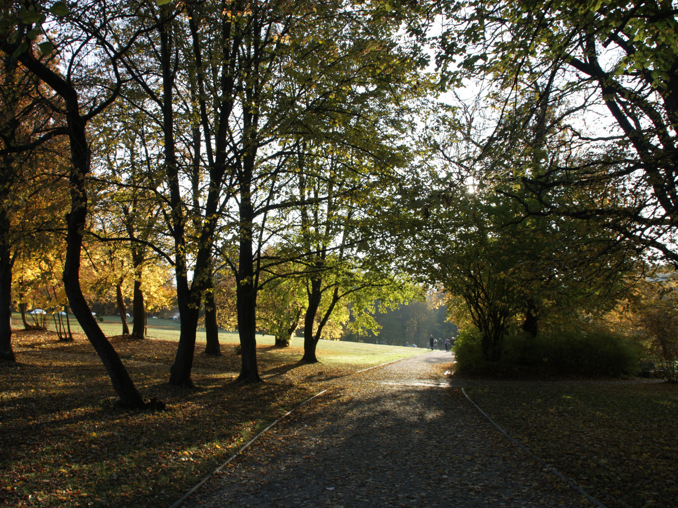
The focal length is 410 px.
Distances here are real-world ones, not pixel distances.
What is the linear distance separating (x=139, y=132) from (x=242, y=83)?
9.67 feet

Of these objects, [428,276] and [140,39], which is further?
[428,276]

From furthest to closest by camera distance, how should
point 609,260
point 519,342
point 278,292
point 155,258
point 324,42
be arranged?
point 278,292
point 519,342
point 155,258
point 324,42
point 609,260

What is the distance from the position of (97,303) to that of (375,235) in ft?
91.6

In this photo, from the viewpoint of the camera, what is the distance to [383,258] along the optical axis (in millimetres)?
11404

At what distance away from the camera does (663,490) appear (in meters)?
4.83

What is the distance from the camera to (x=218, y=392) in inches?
408

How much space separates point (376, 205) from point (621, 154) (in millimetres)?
5360

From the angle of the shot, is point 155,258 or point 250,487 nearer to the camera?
point 250,487

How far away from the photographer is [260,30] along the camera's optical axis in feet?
35.2

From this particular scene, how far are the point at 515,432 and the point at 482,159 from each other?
4.99 metres

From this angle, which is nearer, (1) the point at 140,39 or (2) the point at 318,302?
(1) the point at 140,39

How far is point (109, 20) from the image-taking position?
21.9 feet

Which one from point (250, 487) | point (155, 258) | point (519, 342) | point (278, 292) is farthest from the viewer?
point (278, 292)

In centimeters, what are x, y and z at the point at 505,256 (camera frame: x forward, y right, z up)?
(1407, 566, -7)

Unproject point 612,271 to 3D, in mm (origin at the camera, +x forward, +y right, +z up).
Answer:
(6429, 4221, -266)

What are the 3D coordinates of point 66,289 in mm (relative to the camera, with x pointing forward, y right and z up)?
(6976, -4746, -610)

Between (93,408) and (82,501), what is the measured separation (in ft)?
12.7

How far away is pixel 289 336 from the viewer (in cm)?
2970

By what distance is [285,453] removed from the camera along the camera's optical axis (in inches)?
241

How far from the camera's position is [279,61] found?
10137 mm

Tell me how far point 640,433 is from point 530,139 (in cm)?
556

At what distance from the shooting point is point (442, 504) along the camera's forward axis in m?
4.48
